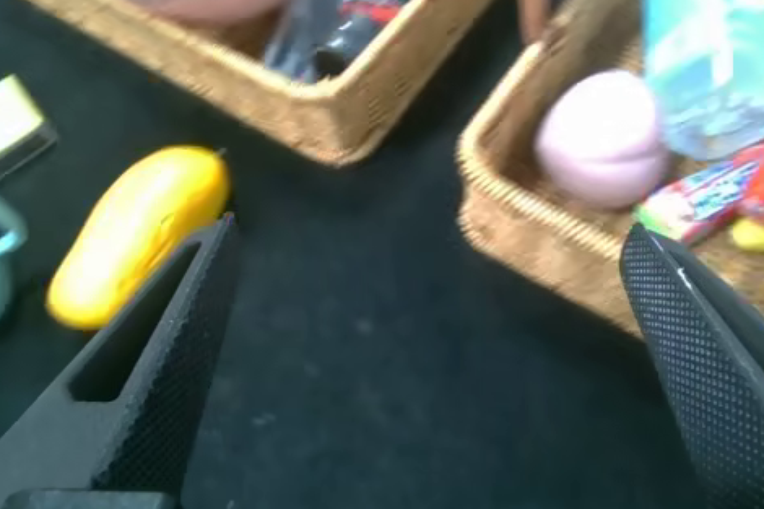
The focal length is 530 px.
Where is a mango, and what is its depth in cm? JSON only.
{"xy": [134, 233], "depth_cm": 28.1}
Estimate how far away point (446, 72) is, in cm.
34.9
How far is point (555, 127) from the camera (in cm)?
27.2
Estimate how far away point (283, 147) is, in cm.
34.3
